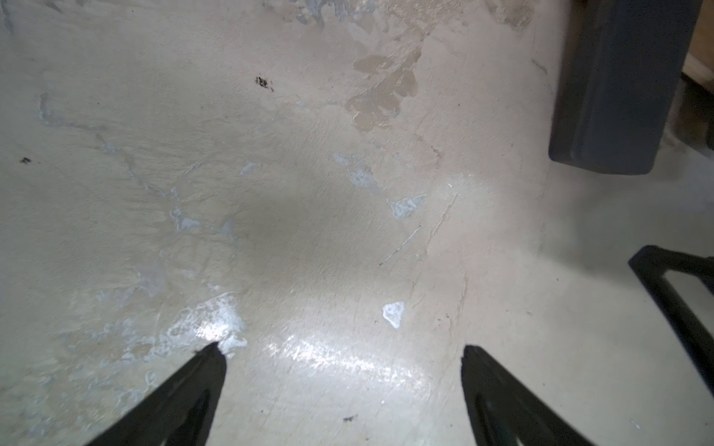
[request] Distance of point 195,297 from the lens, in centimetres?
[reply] 15.0 centimetres.
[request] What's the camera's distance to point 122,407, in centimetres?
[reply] 14.0 centimetres.
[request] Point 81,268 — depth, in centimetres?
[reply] 13.8 centimetres.
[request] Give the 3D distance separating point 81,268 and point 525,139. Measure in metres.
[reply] 0.310 metres.
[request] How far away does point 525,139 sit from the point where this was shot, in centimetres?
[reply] 20.1 centimetres.
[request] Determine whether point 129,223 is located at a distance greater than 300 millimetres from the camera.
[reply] No.
